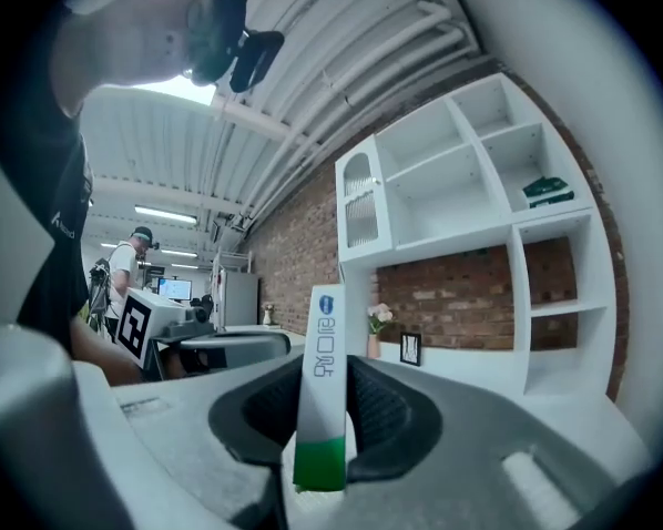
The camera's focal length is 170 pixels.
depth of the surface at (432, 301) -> It's about 77.7 cm away.
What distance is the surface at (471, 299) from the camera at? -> The camera is 63.6 cm from the surface at (471, 299).
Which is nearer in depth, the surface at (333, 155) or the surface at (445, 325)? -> The surface at (445, 325), by the look of it.
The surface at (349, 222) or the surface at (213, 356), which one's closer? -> The surface at (213, 356) is in front.
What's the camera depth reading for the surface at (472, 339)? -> It's about 59.8 cm away.
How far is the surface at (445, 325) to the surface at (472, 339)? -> I'd say 15.0 cm.
